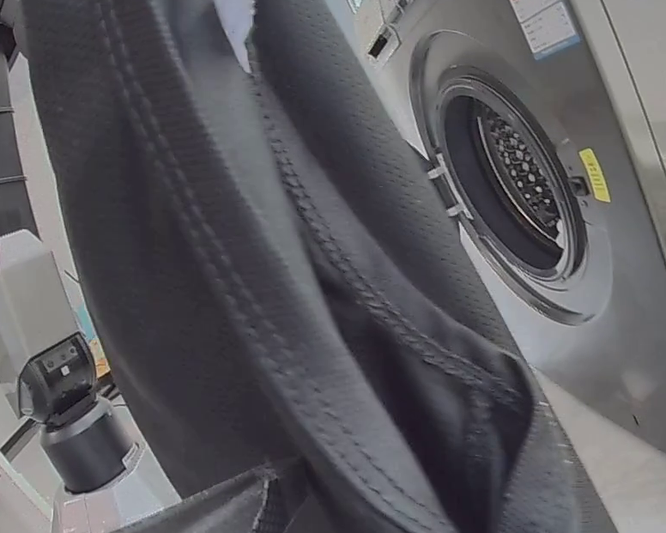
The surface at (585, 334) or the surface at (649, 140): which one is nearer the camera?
The surface at (649, 140), it seems.
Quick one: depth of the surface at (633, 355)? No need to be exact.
Close to 473 millimeters.
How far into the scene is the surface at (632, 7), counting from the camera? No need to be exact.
Roughly 280 millimeters.
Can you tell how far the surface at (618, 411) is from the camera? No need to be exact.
Its depth is about 611 millimeters.
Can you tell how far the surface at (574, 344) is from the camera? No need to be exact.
Maybe 638 millimeters.
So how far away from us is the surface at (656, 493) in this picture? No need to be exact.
About 500 millimeters.
